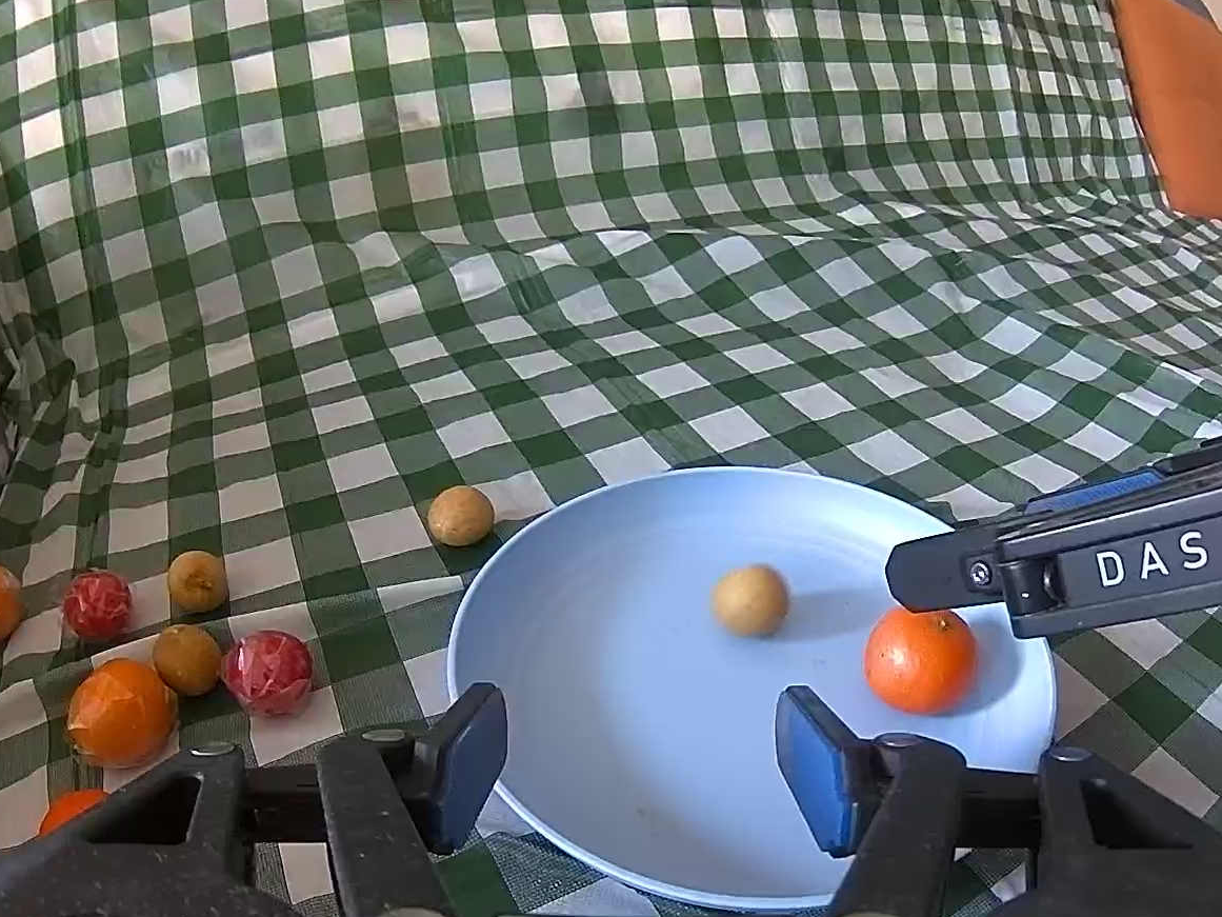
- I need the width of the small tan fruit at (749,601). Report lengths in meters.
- 0.028 meters
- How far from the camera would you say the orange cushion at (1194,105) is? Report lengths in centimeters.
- 86.2 centimeters
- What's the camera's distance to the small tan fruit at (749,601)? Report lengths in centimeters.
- 27.1 centimeters
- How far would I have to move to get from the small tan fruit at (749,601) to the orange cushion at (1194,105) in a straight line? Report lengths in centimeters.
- 119.6 centimeters
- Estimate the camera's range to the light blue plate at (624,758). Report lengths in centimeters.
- 23.3 centimeters
